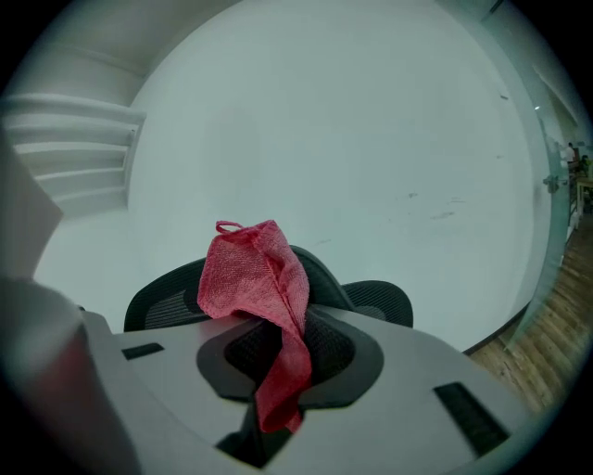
Prompt: I'd like to know the distance between the cloth at (254, 275) and point (288, 303). No need to be exact. Don't use digits.
Response: Three centimetres.

Prompt: Identify whichever of the cloth at (254, 275) and point (414, 162) lies farther from the camera.
Response: Point (414, 162).

Prompt: How far off is point (388, 162) from whoever took this picture? No need to be exact. Don't use digits.
Response: Thirty-one centimetres.

Prompt: Is it more than 20 centimetres from the camera to point (407, 233)? Reply YES or NO.
Response: YES.

Prompt: What's the camera depth reading for point (416, 163)? No need to be exact. Don't use digits.
Response: Twenty-nine centimetres.

Prompt: Is point (288, 303) nearer than 22 centimetres to the camera or not? Reply YES or NO.
Response: YES.

Prompt: Guess how far point (248, 337) is from the lens. No need to be exact. Don't use digits.
Response: Seven centimetres.

Prompt: Guess how far point (212, 327) is from the lens. No need to be exact. Don't use digits.
Response: Six centimetres.

